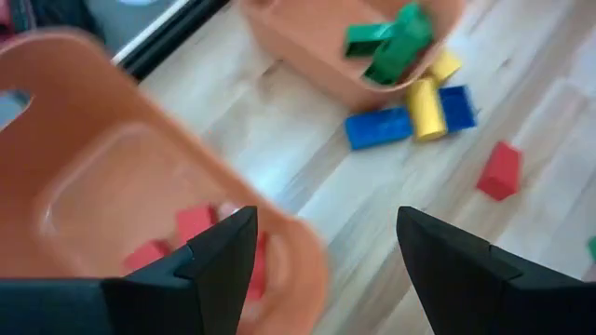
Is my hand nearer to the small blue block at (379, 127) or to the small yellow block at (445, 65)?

the small blue block

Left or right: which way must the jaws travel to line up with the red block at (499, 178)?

right

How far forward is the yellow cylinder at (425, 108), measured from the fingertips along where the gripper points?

21.6 centimeters

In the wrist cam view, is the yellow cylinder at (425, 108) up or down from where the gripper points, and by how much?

up by 1.0 centimeters

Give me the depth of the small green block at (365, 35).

31.4 centimeters

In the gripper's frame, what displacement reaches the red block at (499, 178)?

right by 18.7 centimeters, down by 5.3 centimeters, forward by 18.1 centimeters

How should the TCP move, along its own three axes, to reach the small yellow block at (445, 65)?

right by 14.2 centimeters, up by 5.1 centimeters, forward by 23.9 centimeters

